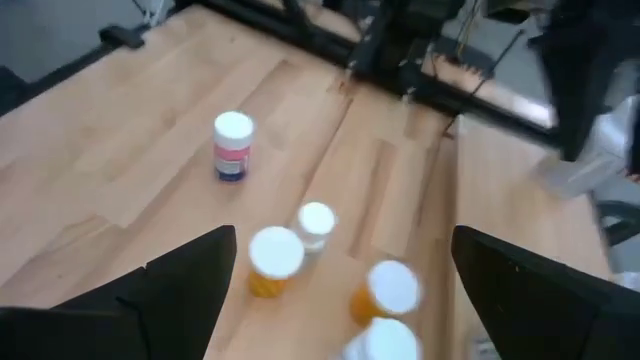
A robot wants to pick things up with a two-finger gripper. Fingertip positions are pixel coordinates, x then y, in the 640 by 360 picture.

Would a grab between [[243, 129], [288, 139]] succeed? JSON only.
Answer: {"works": false, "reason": "finger_hits_object"}

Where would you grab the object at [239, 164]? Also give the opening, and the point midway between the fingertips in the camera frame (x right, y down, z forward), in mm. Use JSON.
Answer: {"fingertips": [[203, 142], [261, 147]], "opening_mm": 60, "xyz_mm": [-89, -39, 344]}

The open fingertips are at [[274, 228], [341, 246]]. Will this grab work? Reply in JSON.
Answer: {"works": false, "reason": "slips"}

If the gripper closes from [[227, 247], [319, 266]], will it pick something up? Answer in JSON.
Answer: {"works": true}

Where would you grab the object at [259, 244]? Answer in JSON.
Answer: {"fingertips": [[237, 253], [308, 277]]}

